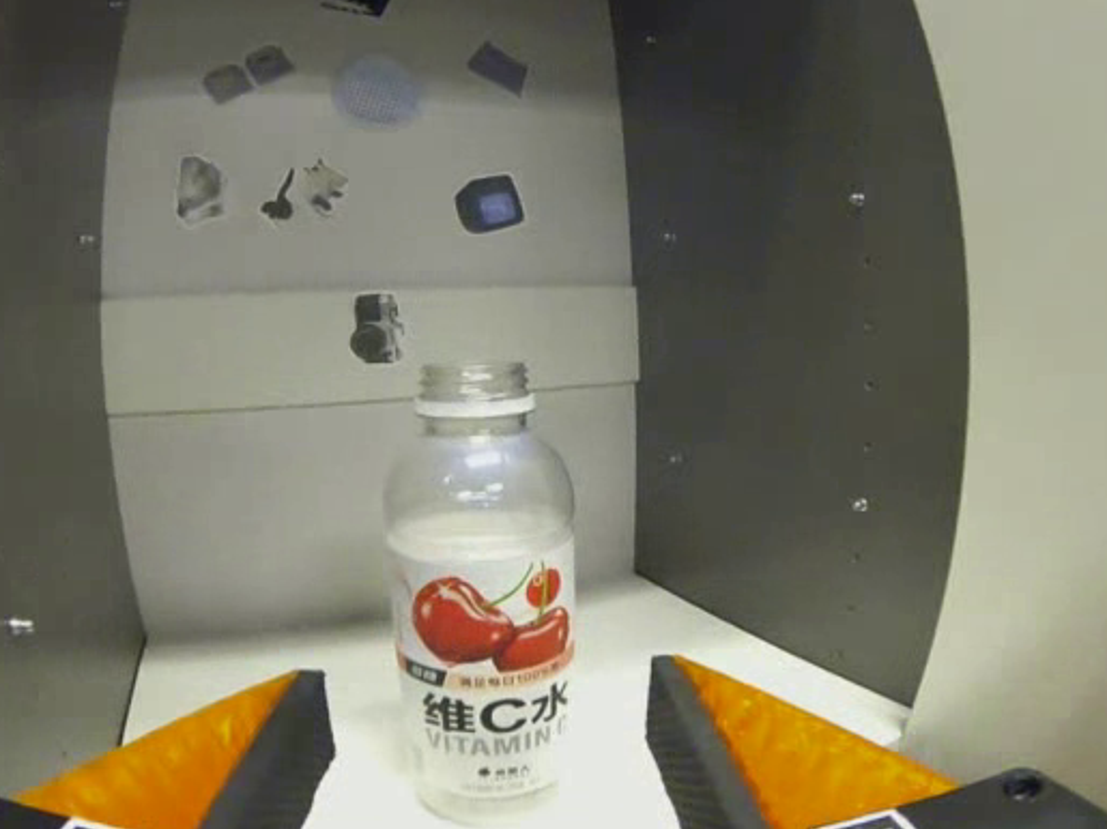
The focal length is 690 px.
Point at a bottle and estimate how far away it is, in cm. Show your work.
Pixel: (480, 482)
Opposite edges: (392, 596), (575, 588)
Span in pixels = sqrt((575 - 392)^2 + (596 - 588)^2) = 183 px
Actual span: about 5.8 cm
Distance = focal length * actual span / span in pixels = 690 * 5.8 / 183 = 21.9 cm
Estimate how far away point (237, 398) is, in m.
0.384
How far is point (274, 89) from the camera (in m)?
0.402
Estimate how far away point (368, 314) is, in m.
0.412
